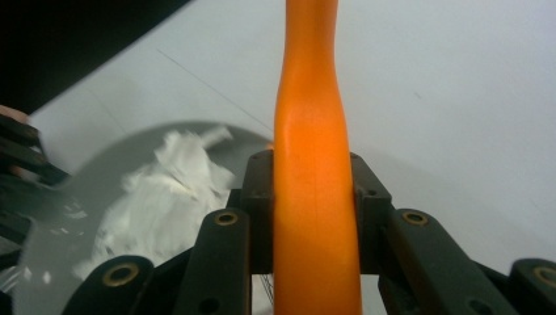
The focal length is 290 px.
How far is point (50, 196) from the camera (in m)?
0.237
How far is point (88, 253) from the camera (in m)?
0.222
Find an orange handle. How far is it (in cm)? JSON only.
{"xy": [317, 284], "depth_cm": 7.1}
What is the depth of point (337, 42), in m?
0.277
